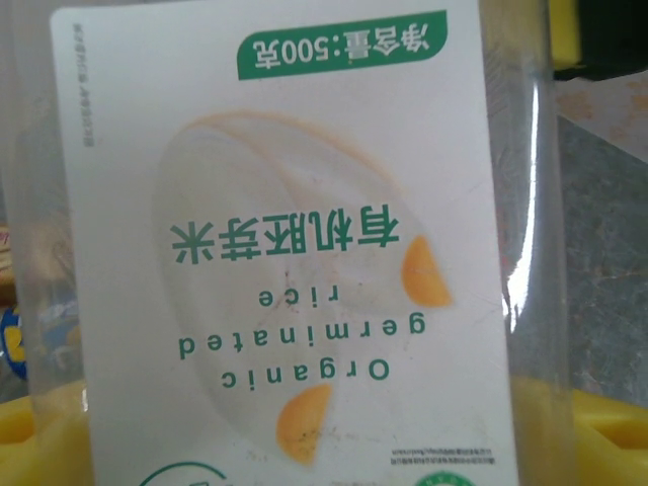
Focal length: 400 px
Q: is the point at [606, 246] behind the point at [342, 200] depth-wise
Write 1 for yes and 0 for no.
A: 1
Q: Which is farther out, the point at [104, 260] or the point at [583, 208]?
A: The point at [583, 208].
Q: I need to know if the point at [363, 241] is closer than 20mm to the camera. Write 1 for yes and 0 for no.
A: 0
